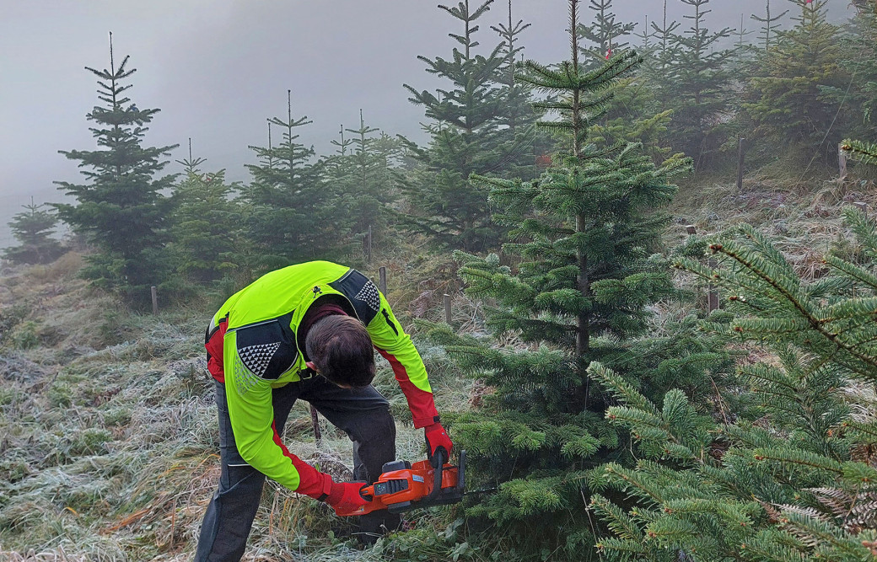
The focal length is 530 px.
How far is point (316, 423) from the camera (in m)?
4.375
